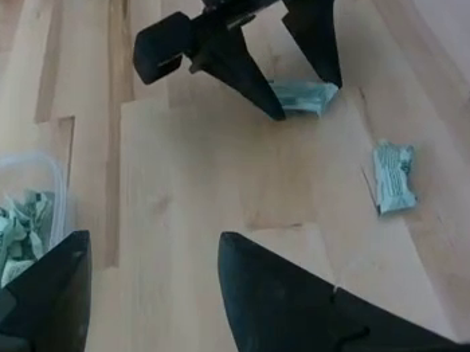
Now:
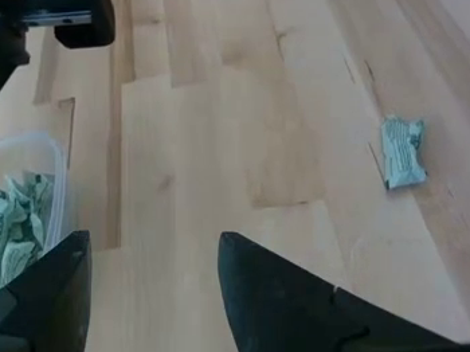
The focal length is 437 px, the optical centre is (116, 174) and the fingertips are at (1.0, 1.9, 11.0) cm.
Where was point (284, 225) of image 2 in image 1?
[278, 245]
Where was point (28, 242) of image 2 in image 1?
[28, 260]
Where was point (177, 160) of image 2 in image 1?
[175, 181]
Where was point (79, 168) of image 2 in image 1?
[78, 185]
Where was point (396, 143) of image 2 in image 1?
[388, 168]
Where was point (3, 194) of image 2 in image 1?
[3, 212]
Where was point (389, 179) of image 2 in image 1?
[380, 203]
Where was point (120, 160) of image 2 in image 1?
[118, 180]
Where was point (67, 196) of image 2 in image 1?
[67, 215]
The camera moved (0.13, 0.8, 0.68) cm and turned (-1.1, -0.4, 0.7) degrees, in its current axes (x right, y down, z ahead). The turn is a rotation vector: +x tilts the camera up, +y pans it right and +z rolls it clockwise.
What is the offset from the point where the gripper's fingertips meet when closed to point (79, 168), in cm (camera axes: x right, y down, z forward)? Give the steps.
Same point in image 1: (78, 185)
Lens distortion: small
Without the rotation = (78, 185) rotated by (1.1, 0.4, -0.7) degrees = (81, 177)
Parallax in y = 177 - 168 = 9 px, too small to triangulate
Depth ≈ 34.3 cm
Right of the camera = (x - centre x) × depth / focal length = (79 - 116) × 34.3 / 437 = -2.9 cm
Down from the camera = (y - centre y) × depth / focal length = (168 - 174) × 34.3 / 437 = -0.5 cm
Offset = (right, down, depth) - fingertips = (-2.9, -0.5, 34.3) - (1.0, 1.9, 11.0) = (-3.9, -2.4, 23.3) cm
Between the fingers? no
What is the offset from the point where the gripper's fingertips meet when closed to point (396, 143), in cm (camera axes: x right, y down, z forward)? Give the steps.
Same point in image 1: (388, 168)
Lens distortion: small, but the parallax is too slight for a reliable depth
Depth ≈ 25.6 cm
Right of the camera ≈ 16.6 cm
Down from the camera ≈ -1.9 cm
Offset = (right, down, depth) - fingertips = (16.6, -1.9, 25.6) - (1.0, 1.9, 11.0) = (15.6, -3.8, 14.6) cm
Between the fingers? no
